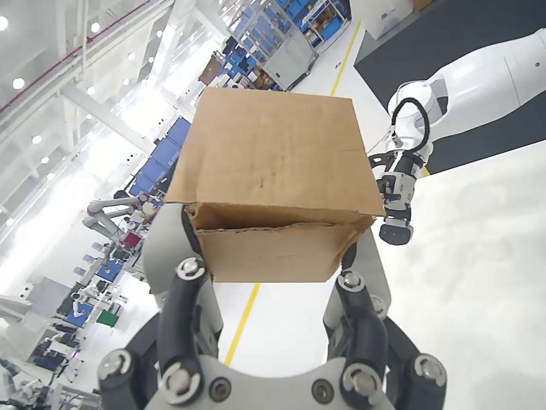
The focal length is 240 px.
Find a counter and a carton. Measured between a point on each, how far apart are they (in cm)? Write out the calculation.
Counter: at (513, 254), depth ≈ 44.7 cm
Carton: at (269, 152), depth ≈ 10.0 cm
Offset in the image plane ≈ 48.6 cm
Depth offset = 44.7 - 10.0 = 34.7 cm
Distance = √(offset in the image plane² + depth offset²) = √(48.6² + 34.7²) = 59.7 cm
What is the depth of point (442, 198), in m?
0.634
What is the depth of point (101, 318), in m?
5.948
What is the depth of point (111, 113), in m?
6.080
